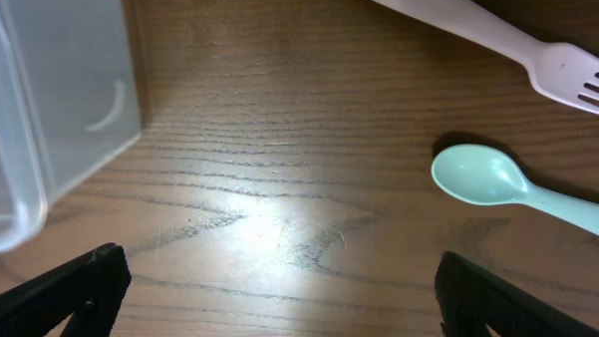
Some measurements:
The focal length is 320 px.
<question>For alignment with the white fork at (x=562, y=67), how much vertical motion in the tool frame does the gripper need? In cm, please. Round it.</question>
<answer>up: 5 centimetres</answer>
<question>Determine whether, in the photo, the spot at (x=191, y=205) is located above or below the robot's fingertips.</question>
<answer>above</answer>
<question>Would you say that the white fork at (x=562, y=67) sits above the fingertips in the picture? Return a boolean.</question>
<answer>true</answer>
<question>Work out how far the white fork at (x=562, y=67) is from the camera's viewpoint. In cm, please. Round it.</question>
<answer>16 centimetres</answer>
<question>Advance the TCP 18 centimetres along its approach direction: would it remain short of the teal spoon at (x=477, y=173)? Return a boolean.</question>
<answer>false</answer>
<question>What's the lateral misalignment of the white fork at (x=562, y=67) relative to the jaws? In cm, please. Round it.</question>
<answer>right: 14 centimetres</answer>
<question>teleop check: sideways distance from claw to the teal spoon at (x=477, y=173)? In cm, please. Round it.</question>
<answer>right: 11 centimetres</answer>
